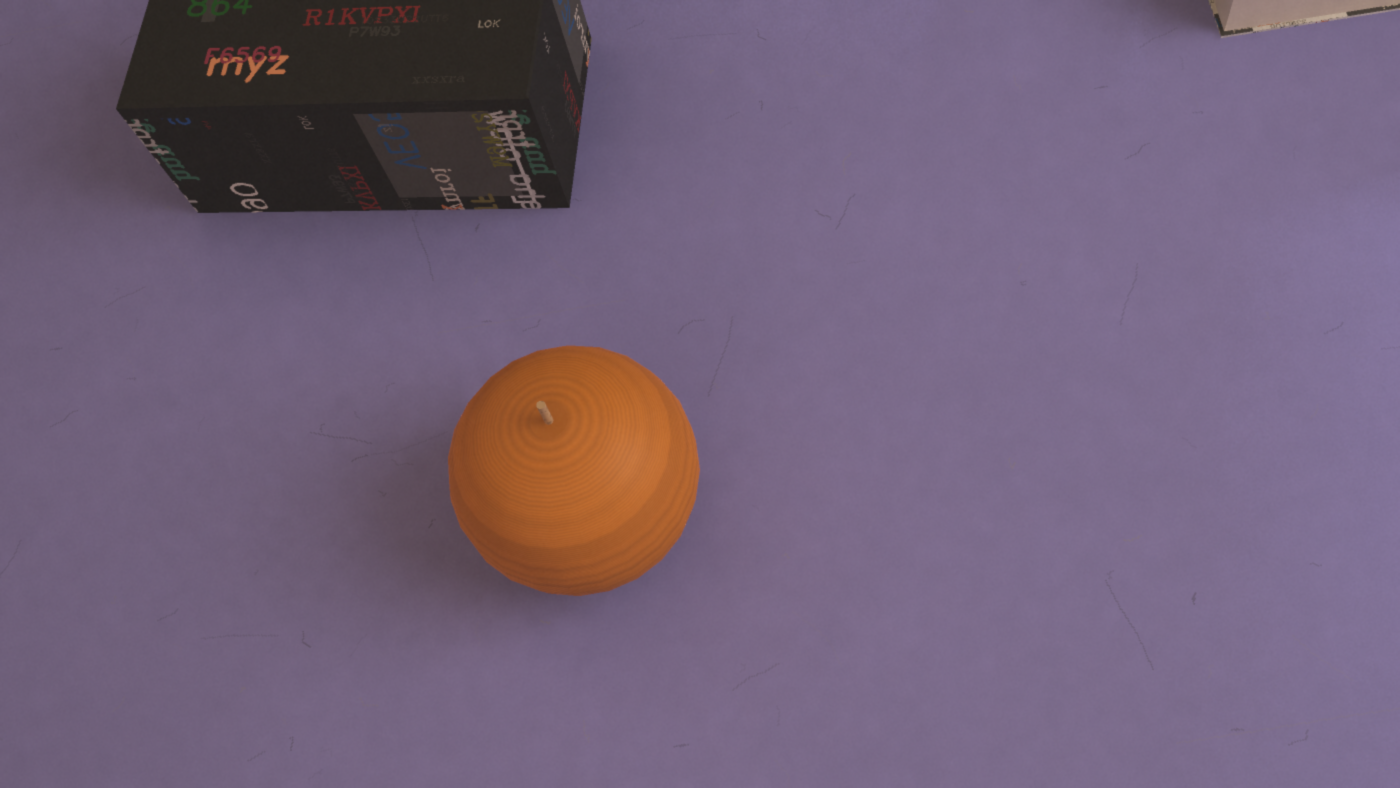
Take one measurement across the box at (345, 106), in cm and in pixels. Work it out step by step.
Real span ≈ 15.8 cm
Opposite edges: (116, 106), (582, 106)
Apparent span = 582 − 116 = 466 px
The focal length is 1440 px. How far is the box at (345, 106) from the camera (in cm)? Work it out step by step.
Depth = focal length × real span / apparent span = 1440 × 15.8 / 466 = 48.8 cm
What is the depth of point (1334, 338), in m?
0.460
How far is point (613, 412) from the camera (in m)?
0.407
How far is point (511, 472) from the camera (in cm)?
40.2
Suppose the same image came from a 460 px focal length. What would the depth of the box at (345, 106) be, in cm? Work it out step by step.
Depth = focal length × real span / apparent span = 460 × 15.8 / 466 = 15.6 cm
